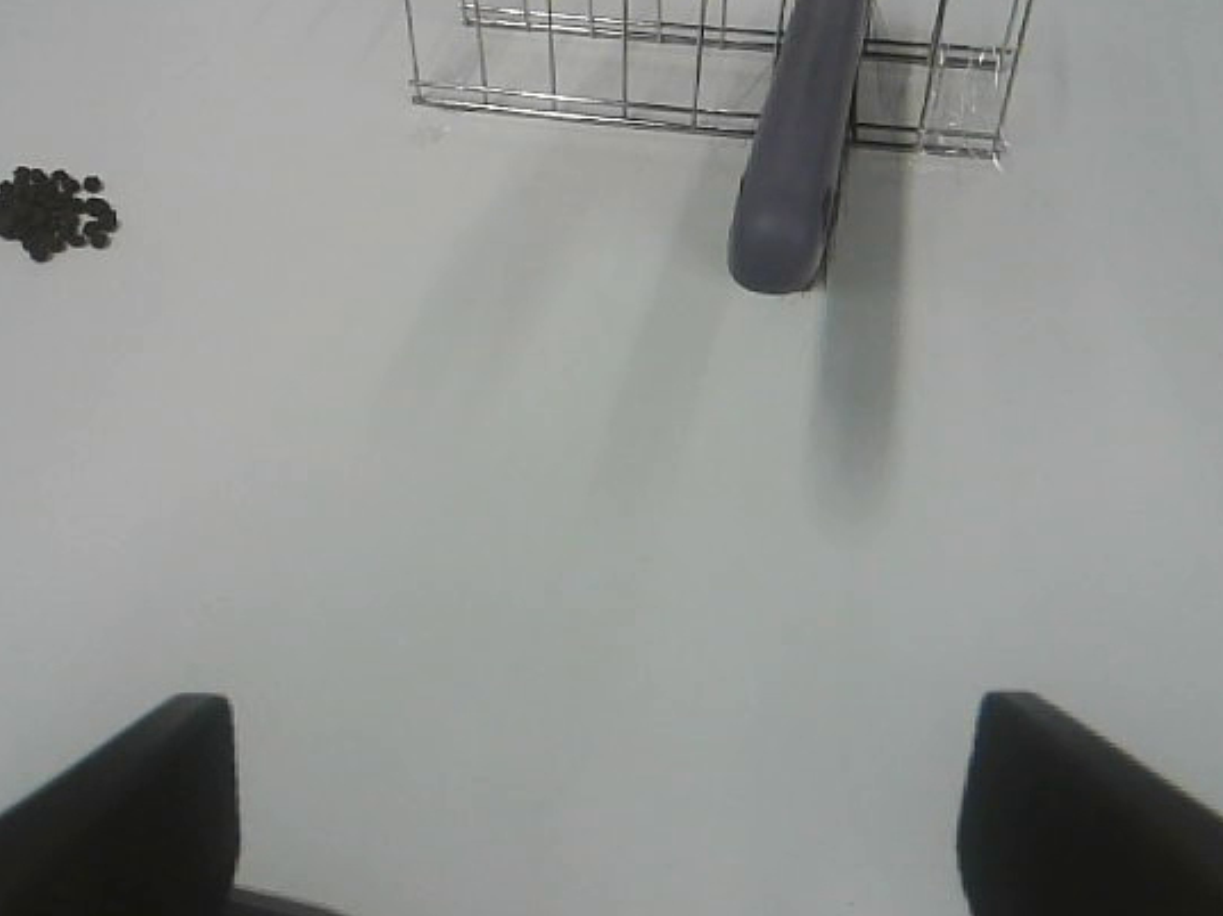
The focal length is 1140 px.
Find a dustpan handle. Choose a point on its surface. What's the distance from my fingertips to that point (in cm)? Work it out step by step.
Where the fingertips would meet: at (601, 774), depth ≈ 12.0 cm
Dustpan handle: at (784, 203), depth ≈ 32.5 cm
Forward = object depth − fingertip depth = 32.5 − 12.0 = 20.5 cm
Right of the fingertips ≈ 5.2 cm
Down from the fingertips ≈ -10.9 cm
Distance = √(forward² + right² + down²) = √(20.5² + 5.2² + (-10.9)²) = 23.8 cm
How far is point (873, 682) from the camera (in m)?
0.376
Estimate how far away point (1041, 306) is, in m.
0.485
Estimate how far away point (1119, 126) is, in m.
0.564
